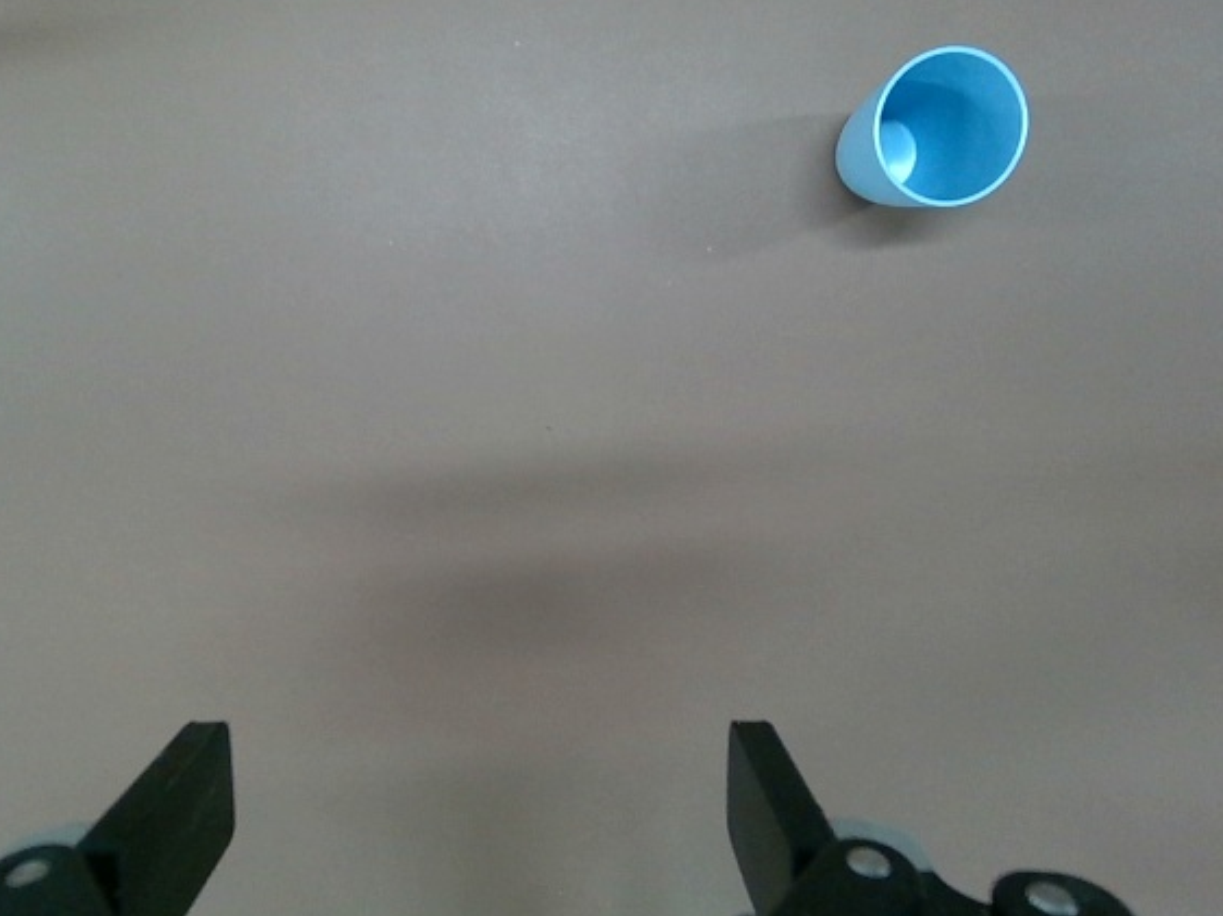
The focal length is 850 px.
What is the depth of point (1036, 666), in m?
0.589
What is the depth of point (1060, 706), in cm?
59.3
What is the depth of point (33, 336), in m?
0.567
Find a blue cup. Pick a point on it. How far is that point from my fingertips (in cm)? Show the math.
Where the fingertips would meet: at (482, 739), depth ≈ 16.4 cm
Blue cup: at (936, 138), depth ≈ 51.5 cm
Forward = object depth - fingertip depth = 51.5 - 16.4 = 35.1 cm
Right of the fingertips ≈ 25.7 cm
Down from the fingertips ≈ -23.6 cm
Total distance = √(forward² + right² + down²) = √(35.1² + 25.7² + (-23.6)²) = 49.5 cm
